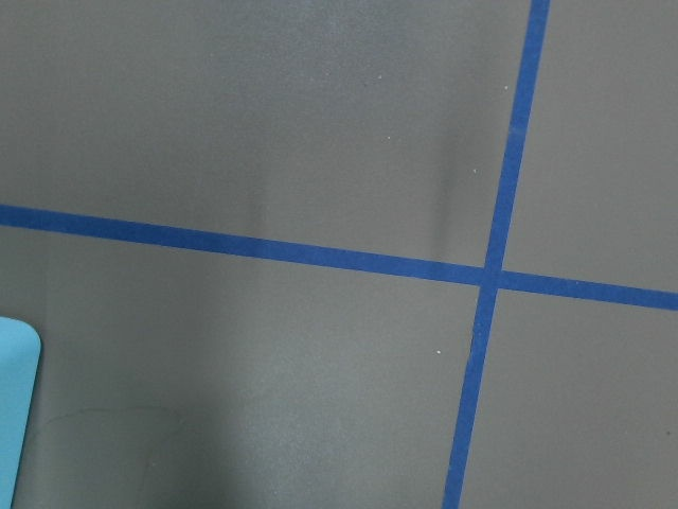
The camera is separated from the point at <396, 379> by 26.8 centimeters.
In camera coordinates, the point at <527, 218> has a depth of 26.5 centimeters.
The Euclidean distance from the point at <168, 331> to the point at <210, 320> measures 2.2 centimeters.
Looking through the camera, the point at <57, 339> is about 24.6 centimeters away.
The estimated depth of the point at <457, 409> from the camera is 27.4 centimeters.
